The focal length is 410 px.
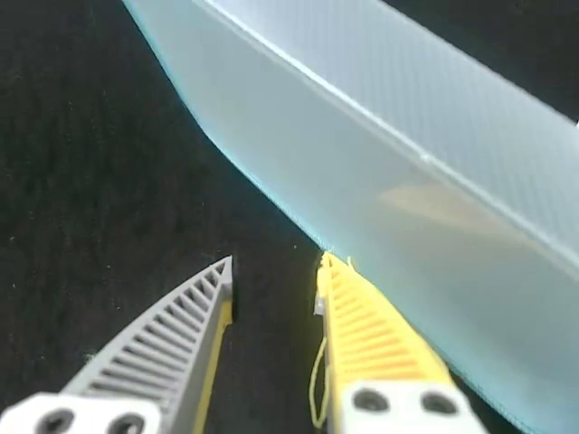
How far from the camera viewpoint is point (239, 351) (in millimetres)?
180

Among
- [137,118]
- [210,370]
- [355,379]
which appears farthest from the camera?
[137,118]

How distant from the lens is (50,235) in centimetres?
20.9

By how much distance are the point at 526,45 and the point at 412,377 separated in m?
0.279

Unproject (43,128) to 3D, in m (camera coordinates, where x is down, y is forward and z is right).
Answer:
(-0.048, 0.242, -0.138)

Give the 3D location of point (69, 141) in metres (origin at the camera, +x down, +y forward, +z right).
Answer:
(-0.040, 0.238, -0.121)

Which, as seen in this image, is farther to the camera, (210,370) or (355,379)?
(210,370)

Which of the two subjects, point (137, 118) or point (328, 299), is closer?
point (328, 299)

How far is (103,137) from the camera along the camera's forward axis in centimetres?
23.9

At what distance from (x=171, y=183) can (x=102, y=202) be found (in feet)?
0.120

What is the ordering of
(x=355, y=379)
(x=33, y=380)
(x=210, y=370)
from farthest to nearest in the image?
(x=33, y=380) > (x=210, y=370) > (x=355, y=379)

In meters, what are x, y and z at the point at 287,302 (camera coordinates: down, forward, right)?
(0.042, 0.191, 0.004)

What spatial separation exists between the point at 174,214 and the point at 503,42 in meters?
0.244

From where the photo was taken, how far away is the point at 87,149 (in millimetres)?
235

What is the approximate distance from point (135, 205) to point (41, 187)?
5.3 cm

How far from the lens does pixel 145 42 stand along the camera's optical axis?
277mm

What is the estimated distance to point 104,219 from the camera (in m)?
0.213

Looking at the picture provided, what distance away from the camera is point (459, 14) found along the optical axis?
0.957ft

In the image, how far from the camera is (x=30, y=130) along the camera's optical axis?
242mm

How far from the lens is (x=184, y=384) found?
0.293 feet

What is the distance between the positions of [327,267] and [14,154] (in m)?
0.200

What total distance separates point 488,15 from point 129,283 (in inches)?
11.58

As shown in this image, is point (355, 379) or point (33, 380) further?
point (33, 380)
